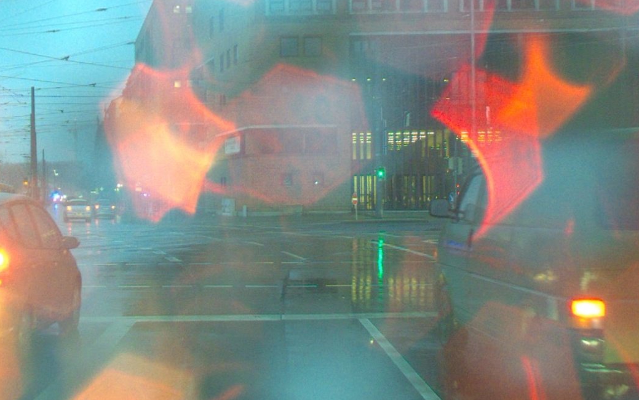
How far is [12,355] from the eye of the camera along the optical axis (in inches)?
326

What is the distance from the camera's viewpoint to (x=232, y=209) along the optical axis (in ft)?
261

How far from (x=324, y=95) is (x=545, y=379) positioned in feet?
229

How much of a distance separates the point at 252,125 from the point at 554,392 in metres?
69.5

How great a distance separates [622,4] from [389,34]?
53859mm

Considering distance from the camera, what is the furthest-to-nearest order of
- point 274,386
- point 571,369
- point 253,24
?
point 253,24
point 274,386
point 571,369

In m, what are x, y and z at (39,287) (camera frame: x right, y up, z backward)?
(-2.38, -0.70, -8.33)

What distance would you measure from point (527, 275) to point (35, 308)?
426cm

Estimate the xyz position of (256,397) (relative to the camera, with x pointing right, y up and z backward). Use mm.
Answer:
(-472, -1402, -7373)

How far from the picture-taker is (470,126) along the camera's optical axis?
168 feet

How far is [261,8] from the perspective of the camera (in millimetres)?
76101

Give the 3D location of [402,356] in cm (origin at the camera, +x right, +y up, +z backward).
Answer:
(78, -141, -942)

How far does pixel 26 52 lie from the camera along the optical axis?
18.7 meters

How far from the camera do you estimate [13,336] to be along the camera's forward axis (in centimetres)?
830

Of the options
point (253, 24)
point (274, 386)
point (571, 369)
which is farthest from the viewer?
point (253, 24)

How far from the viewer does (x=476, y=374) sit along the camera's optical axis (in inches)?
247

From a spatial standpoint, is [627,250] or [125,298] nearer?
[627,250]

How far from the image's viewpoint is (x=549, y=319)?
672cm

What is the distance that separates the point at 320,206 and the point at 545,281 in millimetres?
68852

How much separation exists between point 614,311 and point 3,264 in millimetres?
5296

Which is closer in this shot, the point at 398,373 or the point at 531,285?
the point at 531,285

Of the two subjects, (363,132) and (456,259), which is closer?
(456,259)

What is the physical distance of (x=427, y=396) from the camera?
7566 millimetres
